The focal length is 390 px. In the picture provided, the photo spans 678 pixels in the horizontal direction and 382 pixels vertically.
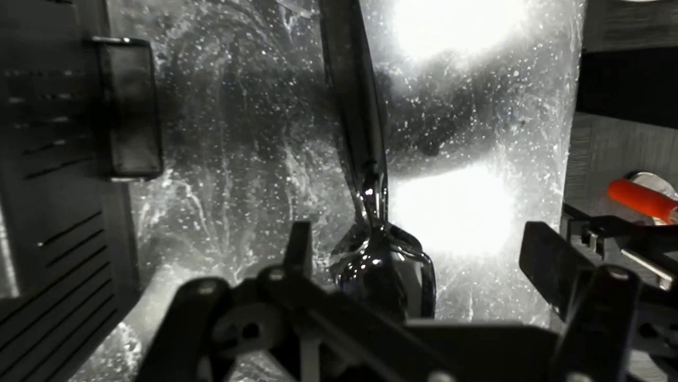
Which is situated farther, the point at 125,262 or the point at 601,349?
the point at 125,262

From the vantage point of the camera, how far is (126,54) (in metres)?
0.206

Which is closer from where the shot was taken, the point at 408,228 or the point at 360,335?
the point at 360,335

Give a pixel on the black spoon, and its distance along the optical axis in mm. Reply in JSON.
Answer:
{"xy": [365, 154], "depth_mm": 215}

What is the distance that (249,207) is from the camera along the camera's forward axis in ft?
0.780

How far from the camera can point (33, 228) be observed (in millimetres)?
154

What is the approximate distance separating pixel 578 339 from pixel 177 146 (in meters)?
0.212

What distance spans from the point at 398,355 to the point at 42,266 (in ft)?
0.521

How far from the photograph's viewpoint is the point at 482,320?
0.265 m

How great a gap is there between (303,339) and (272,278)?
2.3 cm

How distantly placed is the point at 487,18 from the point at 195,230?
0.207m

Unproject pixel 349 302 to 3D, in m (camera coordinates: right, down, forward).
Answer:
(0.002, 0.027, 0.095)

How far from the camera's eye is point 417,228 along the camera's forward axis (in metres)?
0.243

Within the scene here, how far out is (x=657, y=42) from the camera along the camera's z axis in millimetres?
1104

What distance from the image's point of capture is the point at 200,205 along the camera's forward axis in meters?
0.237

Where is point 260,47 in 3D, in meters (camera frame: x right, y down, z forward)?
(-0.044, -0.078, 0.210)

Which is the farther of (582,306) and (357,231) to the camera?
(357,231)

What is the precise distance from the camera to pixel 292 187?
9.20 inches
